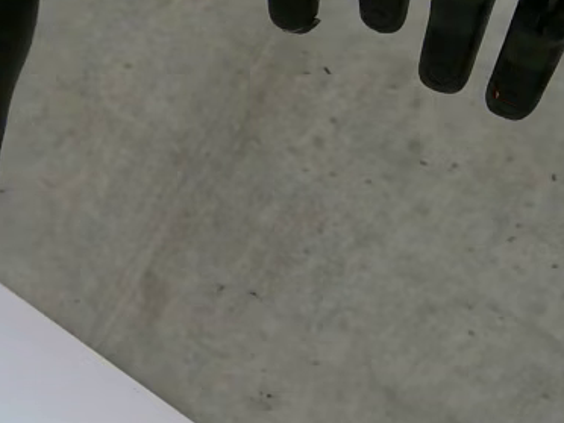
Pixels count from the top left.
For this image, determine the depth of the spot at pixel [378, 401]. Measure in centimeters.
Looks like 64.9 cm.
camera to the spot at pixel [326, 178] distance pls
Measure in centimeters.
I'd estimate 66.7 cm.
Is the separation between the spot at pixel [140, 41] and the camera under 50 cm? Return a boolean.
false
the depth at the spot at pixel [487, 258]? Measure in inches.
Maybe 24.8 in.
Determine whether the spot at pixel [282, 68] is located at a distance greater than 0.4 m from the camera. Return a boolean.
true
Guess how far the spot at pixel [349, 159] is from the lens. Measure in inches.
That's 26.1 in.
